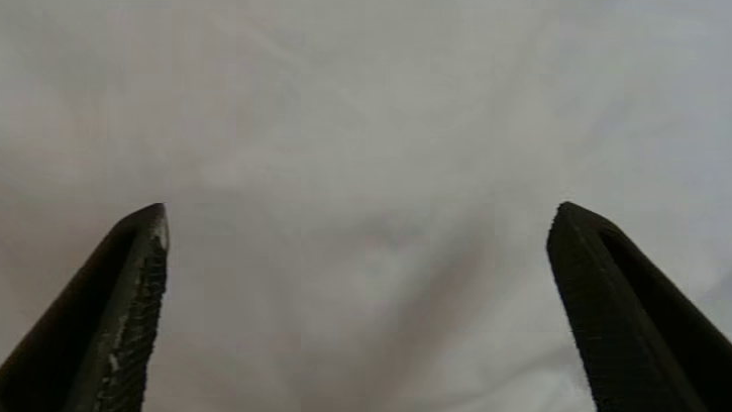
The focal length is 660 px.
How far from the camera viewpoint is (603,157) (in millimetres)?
151

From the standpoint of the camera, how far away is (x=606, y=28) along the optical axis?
5.79 inches

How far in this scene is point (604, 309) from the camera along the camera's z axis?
102 mm

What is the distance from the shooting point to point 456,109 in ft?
0.48

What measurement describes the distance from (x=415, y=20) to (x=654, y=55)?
0.174 feet

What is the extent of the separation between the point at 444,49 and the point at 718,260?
0.260ft

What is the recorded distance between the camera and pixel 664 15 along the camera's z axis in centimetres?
15.0

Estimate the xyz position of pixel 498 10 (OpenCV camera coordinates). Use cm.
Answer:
(2.7, -4.0, 14.0)

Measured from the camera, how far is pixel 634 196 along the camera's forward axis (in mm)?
152

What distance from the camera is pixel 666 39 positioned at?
5.94 inches

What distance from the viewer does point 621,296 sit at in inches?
3.86

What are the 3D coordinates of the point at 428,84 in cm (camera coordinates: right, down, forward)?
(1.3, -2.6, 14.5)

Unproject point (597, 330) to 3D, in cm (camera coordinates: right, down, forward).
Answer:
(3.5, 1.9, 10.4)

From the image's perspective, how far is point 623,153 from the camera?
0.15 meters

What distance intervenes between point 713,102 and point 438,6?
6.6 cm

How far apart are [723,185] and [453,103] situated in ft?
0.21
